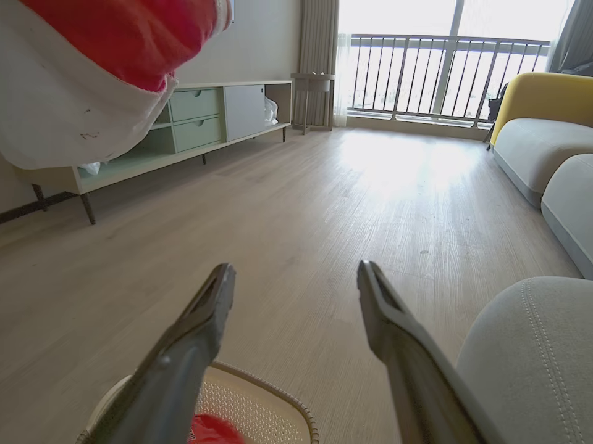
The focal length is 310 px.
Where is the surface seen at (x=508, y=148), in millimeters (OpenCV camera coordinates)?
(1319, -459, 1900)

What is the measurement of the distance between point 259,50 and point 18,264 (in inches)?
91.53

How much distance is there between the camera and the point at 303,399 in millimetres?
607

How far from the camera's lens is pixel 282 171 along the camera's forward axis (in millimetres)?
1928

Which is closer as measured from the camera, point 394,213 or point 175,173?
point 394,213

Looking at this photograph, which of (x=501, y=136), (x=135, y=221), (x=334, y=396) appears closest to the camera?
(x=334, y=396)

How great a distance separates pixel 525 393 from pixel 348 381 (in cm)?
39.0

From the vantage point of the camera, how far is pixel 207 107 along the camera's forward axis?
165.8cm

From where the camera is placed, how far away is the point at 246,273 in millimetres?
967

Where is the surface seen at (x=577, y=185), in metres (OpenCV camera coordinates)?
(1.016, -0.130, 1.090)

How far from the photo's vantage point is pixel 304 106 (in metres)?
3.014

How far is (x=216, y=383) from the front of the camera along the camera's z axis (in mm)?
484

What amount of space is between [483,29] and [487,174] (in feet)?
6.061

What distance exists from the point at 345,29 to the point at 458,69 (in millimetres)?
1192

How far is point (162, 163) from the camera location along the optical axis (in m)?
1.444

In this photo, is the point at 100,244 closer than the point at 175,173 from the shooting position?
Yes

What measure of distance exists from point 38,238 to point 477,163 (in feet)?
8.300

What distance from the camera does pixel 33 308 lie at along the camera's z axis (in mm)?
810

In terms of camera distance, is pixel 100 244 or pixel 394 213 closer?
pixel 100 244

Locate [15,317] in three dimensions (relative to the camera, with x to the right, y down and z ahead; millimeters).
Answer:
(-743, 253, 781)

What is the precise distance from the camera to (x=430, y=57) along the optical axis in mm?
3079

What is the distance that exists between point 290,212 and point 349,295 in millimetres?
580

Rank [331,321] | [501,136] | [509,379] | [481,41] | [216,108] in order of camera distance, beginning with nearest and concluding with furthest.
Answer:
[509,379], [331,321], [216,108], [501,136], [481,41]
